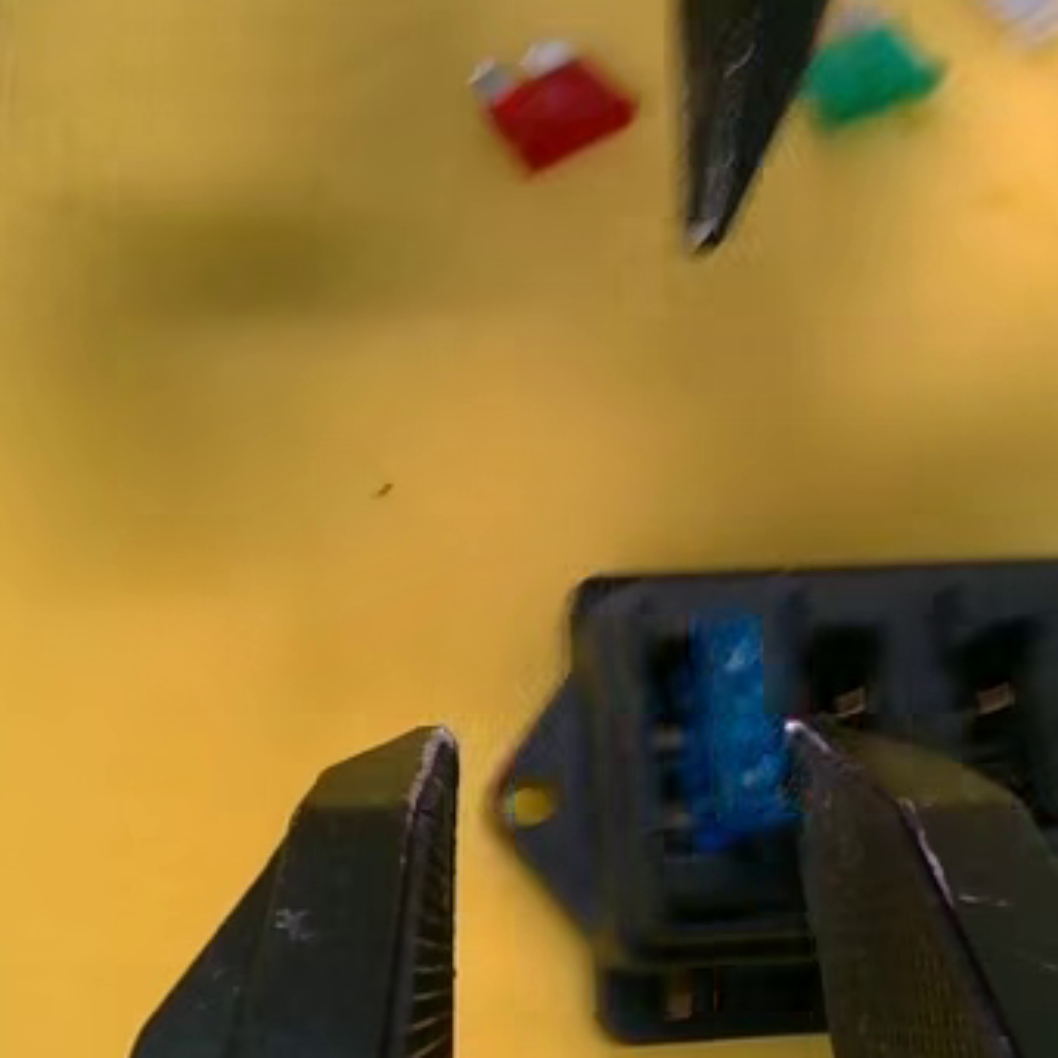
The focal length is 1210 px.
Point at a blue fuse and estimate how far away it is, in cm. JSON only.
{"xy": [739, 764], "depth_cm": 11.4}
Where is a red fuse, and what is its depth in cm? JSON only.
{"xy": [553, 107], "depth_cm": 16.5}
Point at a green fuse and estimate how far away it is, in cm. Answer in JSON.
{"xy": [870, 66], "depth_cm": 16.9}
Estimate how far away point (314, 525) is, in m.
0.14
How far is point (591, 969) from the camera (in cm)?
12.9
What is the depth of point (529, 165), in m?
0.16
